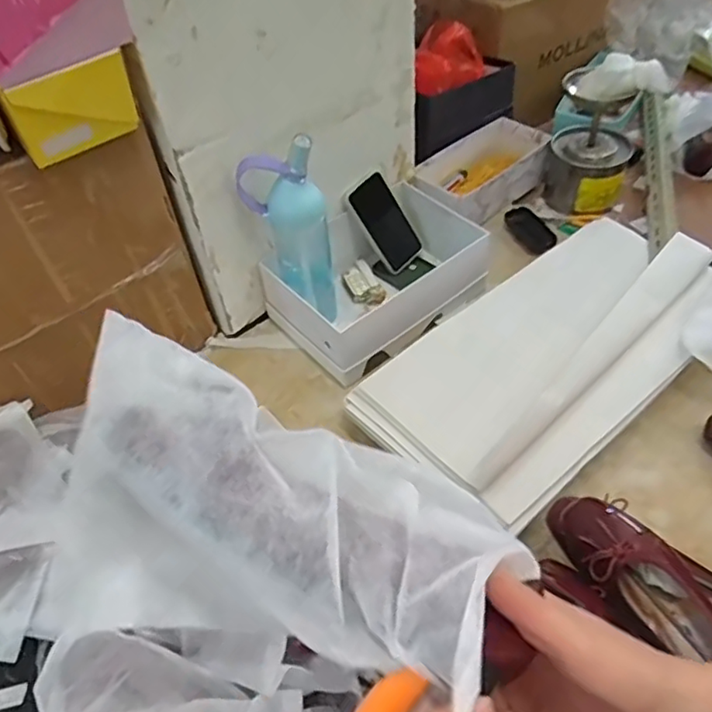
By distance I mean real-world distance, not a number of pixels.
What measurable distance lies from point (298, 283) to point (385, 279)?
0.174 meters

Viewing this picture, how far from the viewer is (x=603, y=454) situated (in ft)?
2.657

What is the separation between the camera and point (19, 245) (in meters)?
0.688

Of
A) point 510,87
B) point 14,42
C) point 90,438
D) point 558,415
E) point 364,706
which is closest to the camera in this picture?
point 364,706

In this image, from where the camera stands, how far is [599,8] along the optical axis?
1.149m

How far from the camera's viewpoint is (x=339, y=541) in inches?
11.40

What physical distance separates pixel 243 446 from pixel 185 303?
0.637 m

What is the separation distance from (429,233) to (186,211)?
420 mm

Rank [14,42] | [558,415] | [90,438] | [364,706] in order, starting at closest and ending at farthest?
1. [364,706]
2. [90,438]
3. [14,42]
4. [558,415]

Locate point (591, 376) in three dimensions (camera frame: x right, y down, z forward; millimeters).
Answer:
(312, 27, 807)

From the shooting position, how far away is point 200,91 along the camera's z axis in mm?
691

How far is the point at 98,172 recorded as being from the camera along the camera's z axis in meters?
0.692

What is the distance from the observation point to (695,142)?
3.832ft

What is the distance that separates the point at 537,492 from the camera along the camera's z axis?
0.750 meters

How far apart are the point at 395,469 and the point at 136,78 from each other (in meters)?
0.538

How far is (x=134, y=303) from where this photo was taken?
0.829 meters

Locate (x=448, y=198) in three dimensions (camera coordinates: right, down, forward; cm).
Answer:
(15.3, -25.9, 100.4)

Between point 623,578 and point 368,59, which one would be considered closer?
point 623,578

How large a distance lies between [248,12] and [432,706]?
2.244ft

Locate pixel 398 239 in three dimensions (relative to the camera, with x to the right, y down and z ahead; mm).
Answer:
(70, -194, 1013)

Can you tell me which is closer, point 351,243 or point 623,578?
point 623,578

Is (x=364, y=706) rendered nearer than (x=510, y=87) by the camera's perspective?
Yes

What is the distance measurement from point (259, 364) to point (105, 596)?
24.22 inches
